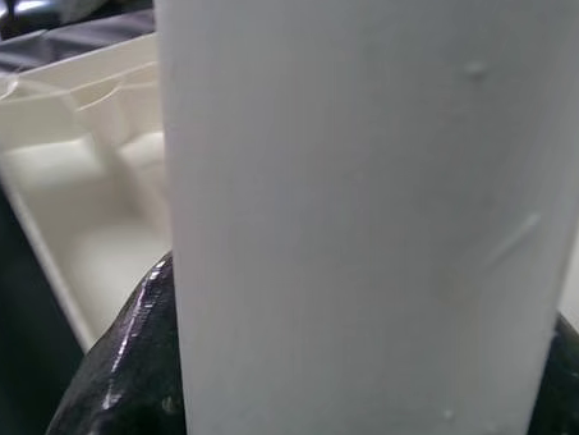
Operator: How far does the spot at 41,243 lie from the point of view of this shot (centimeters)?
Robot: about 19.7 cm
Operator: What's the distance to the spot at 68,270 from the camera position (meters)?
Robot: about 0.189 m
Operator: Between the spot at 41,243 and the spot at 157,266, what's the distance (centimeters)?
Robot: about 14.5 cm
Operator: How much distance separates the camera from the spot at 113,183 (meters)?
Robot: about 0.239 m
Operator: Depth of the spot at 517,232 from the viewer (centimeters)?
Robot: about 5.9 cm
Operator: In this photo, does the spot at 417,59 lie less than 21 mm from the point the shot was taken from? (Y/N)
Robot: N
